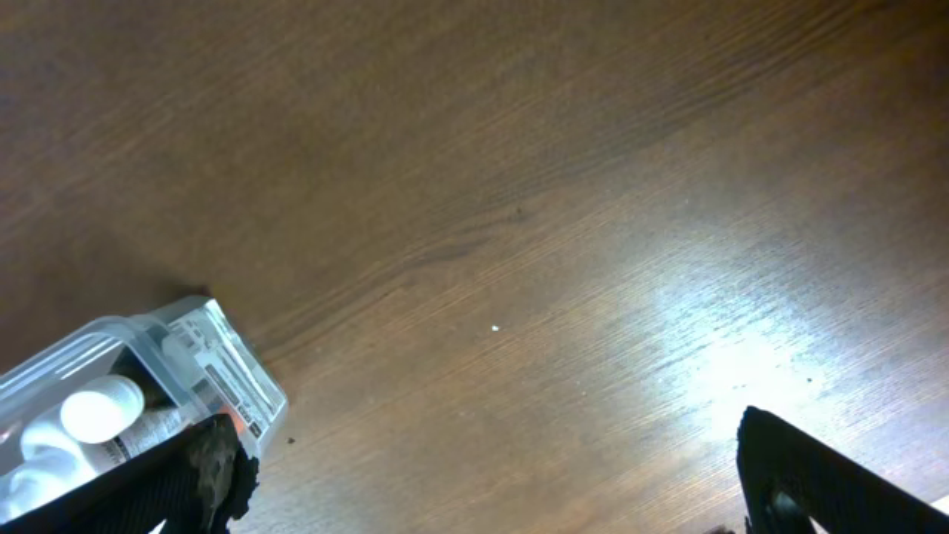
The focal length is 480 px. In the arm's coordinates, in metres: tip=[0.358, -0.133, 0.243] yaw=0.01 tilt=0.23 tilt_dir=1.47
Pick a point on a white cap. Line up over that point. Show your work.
White cap: at (104, 407)
Spot straight below the gripper: (463, 245)
Error right in the image ≈ -0.181 m
Error up in the image ≈ -0.064 m
Image right, in the arm's axes = (cos(yaw), sin(yaw)) = (cos(0.01), sin(0.01)) = (1.000, 0.010)
Image up, in the arm's axes = (-sin(yaw), cos(yaw)) = (-0.010, 1.000)
Move = error right × image right + error up × image up = -0.181 × (1.000, 0.010) + (-0.064) × (-0.010, 1.000) = (-0.180, -0.066) m
Target = tip + move = (0.358, -0.133) + (-0.180, -0.066) = (0.178, -0.199) m
Length of the move = √((-0.180)² + (-0.066)²) = 0.192 m
Already lined up (within 0.02 m)? 0.192 ≥ 0.02, so no
